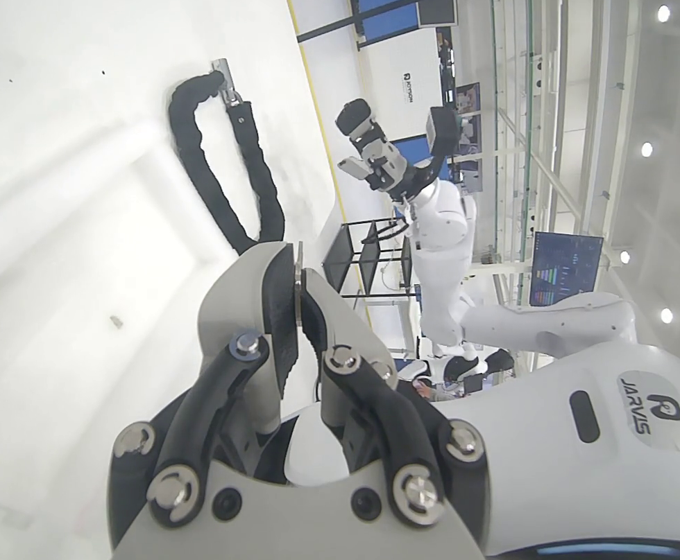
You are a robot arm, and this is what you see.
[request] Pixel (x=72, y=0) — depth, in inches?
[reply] Its depth is about 8.3 inches.
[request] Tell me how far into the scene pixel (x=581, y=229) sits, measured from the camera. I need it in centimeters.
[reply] It's 465.8 centimeters away.
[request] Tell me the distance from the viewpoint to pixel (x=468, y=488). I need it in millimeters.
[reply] Looks like 68 millimeters.
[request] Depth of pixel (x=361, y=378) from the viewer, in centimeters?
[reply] I'd say 8.5 centimeters.
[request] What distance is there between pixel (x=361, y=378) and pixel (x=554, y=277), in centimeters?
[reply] Estimated: 427.5 centimeters.
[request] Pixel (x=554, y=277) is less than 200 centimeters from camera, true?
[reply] No
